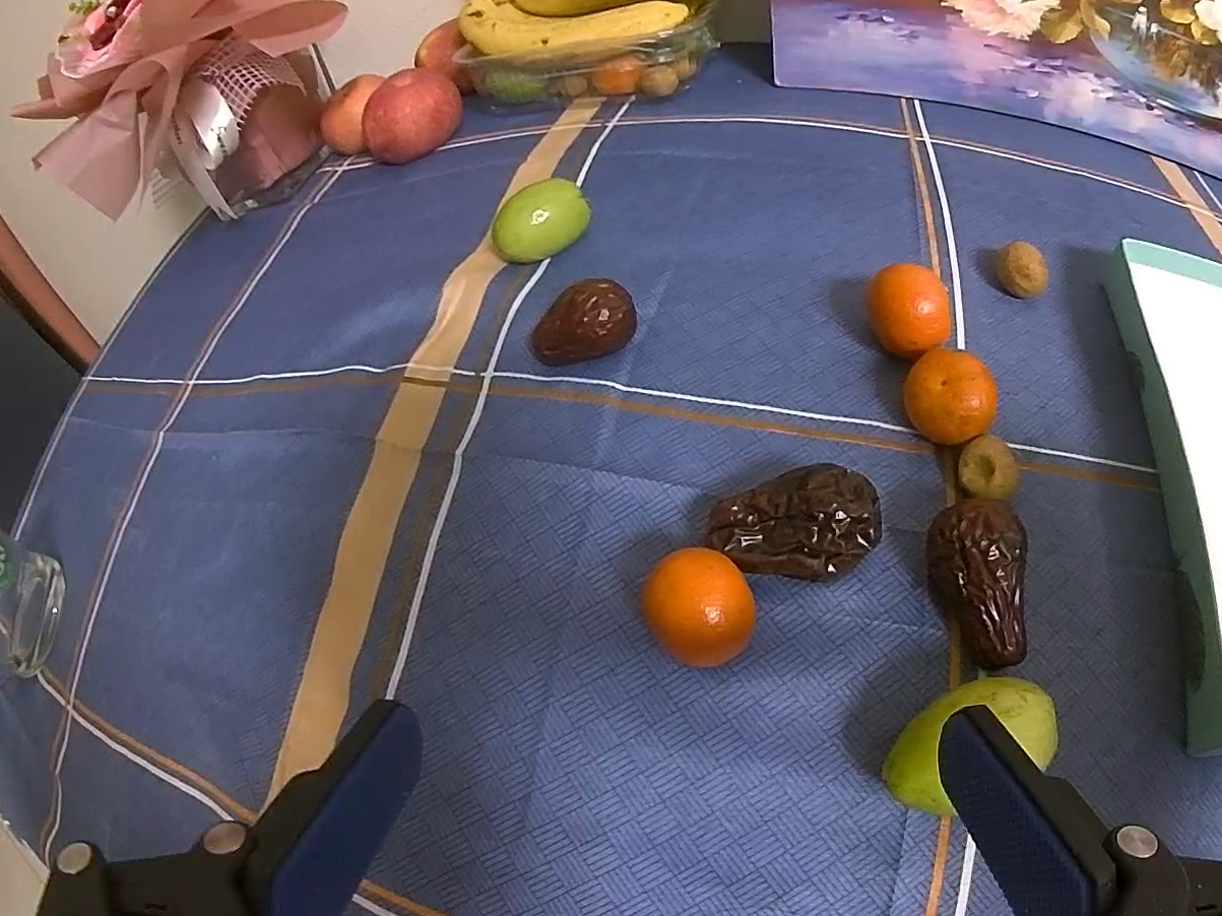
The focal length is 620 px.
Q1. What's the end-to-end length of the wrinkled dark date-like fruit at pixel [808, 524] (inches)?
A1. 2.1 in

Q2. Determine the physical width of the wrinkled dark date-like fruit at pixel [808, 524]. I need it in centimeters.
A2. 3.3 cm

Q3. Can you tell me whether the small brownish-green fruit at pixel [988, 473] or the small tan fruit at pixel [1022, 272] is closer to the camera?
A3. the small brownish-green fruit

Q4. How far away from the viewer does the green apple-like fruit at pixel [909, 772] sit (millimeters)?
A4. 150 mm

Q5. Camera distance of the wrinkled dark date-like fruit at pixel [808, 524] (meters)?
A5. 0.184 m

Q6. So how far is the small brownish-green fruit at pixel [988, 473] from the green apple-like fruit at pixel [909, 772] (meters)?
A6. 0.105 m

